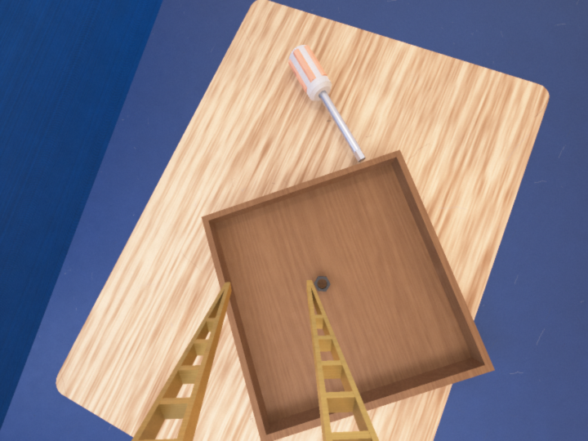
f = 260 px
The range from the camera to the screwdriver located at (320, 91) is 253mm.
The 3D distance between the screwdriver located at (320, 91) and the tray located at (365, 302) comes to 203mm.
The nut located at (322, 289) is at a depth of 232mm.
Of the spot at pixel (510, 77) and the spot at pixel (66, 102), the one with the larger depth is the spot at pixel (66, 102).
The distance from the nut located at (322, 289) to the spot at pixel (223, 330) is 99mm.
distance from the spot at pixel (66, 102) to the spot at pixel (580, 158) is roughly 771mm
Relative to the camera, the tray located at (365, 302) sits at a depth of 234mm.
